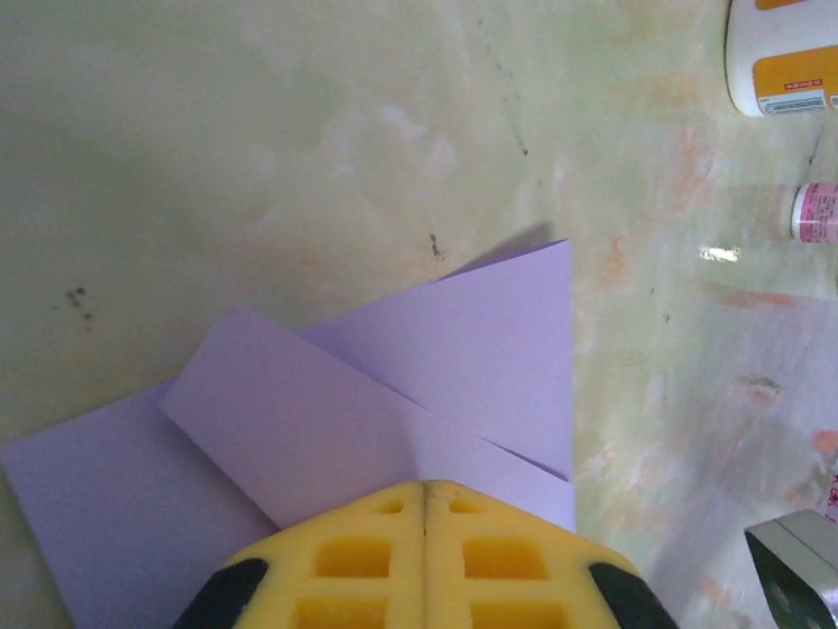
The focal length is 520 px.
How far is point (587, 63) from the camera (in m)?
0.11
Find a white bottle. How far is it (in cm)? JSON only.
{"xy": [781, 39], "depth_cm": 15.0}
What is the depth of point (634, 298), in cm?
14.5
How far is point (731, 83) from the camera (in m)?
0.17
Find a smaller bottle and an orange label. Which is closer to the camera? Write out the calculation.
Smaller bottle: pixel (816, 202), depth ~ 24.2 cm
Orange label: pixel (799, 81), depth ~ 15.4 cm
Compare the depths: 15.4 < 24.2
Answer: orange label
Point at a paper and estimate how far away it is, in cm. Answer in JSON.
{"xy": [135, 516], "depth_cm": 6.2}
